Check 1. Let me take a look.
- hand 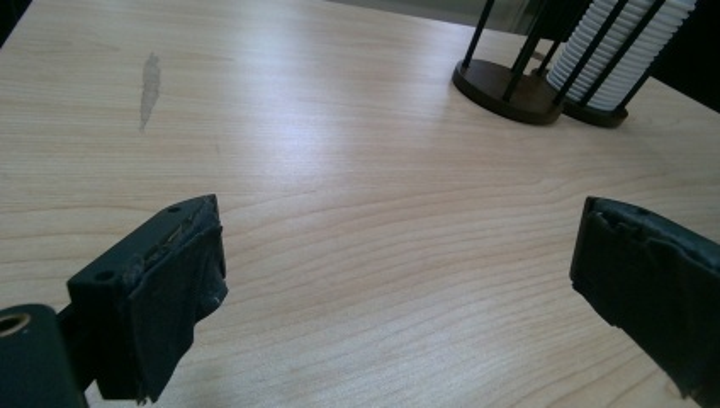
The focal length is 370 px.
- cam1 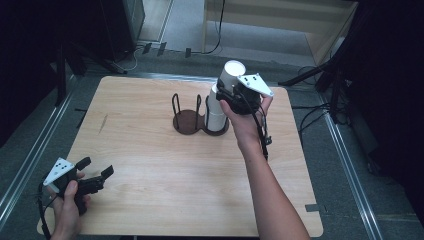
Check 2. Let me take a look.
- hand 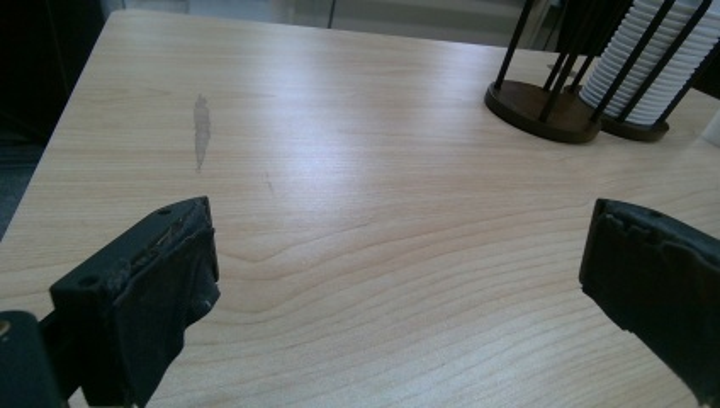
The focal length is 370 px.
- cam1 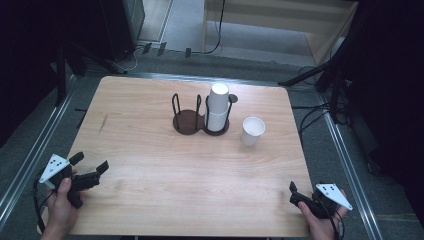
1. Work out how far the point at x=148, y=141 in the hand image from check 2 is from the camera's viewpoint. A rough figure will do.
21 cm.
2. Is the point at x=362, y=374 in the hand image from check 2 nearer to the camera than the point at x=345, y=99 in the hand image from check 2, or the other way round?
The point at x=362, y=374 in the hand image from check 2.
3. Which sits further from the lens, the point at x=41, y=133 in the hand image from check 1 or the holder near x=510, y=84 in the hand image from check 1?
The holder near x=510, y=84 in the hand image from check 1.
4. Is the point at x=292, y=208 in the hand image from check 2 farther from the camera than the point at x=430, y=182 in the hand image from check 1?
No.
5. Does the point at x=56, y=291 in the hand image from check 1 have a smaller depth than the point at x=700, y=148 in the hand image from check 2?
Yes.
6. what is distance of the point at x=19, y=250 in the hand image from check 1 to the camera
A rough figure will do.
13 cm.
